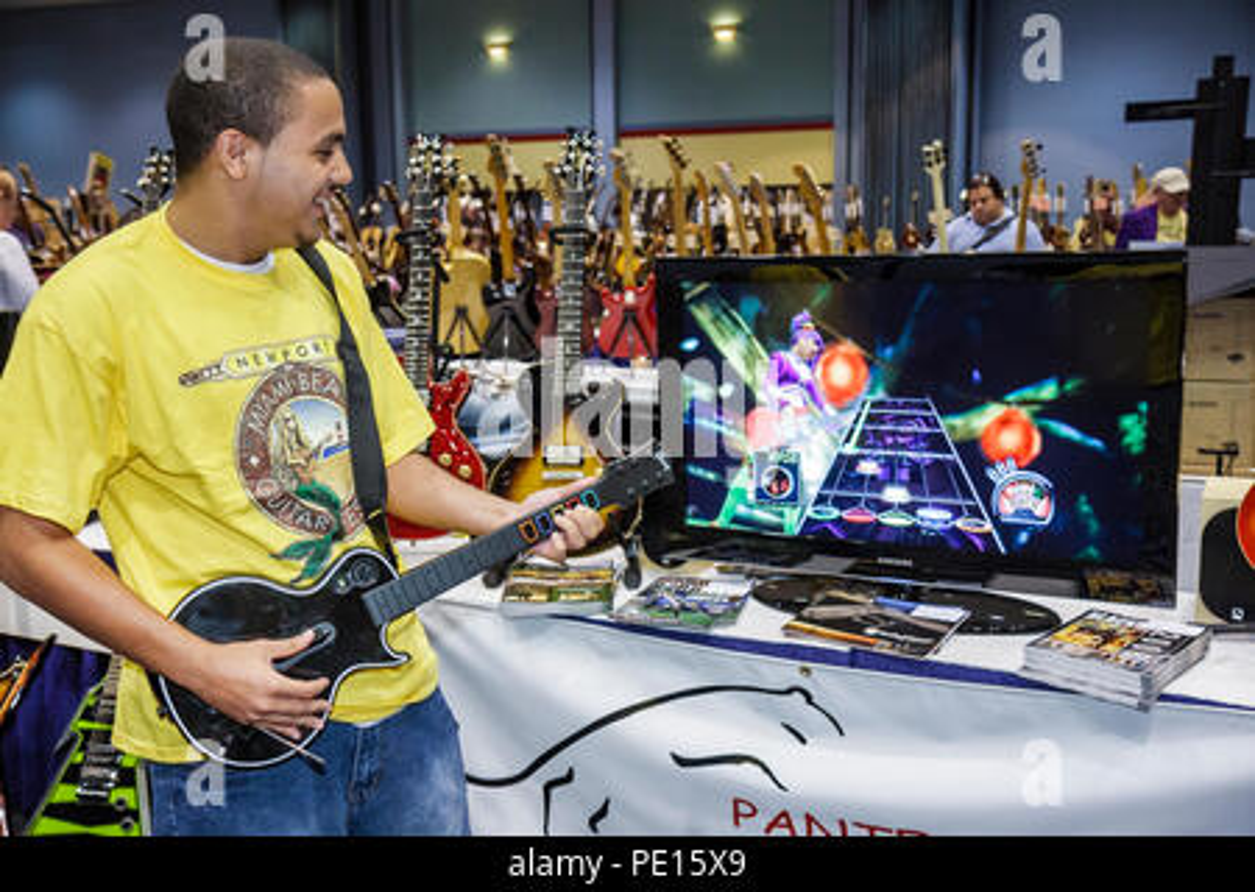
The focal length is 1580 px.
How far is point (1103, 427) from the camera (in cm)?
238.1
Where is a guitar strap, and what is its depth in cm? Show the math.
Position in the image: (358, 416)
Endpoints: (313, 246), (394, 567)
Apparent size = √((394 − 313)² + (567 − 246)²) = 331 px
Real size ≈ 45.5 cm
Distance = focal length × real size ÷ apparent size = 1580 × 45.5 ÷ 331 = 217.2 cm
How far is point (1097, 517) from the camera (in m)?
2.415
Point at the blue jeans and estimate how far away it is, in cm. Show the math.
Position in the image: (336, 795)
Endpoints: (151, 809), (461, 767)
Apparent size = √((461 − 151)² + (809 − 767)²) = 313 px
Real size ≈ 42.5 cm
Distance = focal length × real size ÷ apparent size = 1580 × 42.5 ÷ 313 = 214.5 cm
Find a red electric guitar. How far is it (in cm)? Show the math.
Position in the image: (419, 327)
Endpoints: (422, 135), (442, 533)
Apparent size = √((442 − 422)² + (533 − 135)²) = 399 px
Real size ≈ 86.8 cm
Distance = focal length × real size ÷ apparent size = 1580 × 86.8 ÷ 399 = 343.7 cm
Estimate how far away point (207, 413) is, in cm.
202.1
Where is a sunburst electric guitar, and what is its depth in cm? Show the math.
Position in the image: (556, 377)
Endpoints: (584, 132), (595, 544)
Apparent size = √((595 − 584)² + (544 − 132)²) = 412 px
Real size ≈ 76.3 cm
Distance = focal length × real size ÷ apparent size = 1580 × 76.3 ÷ 412 = 292.6 cm
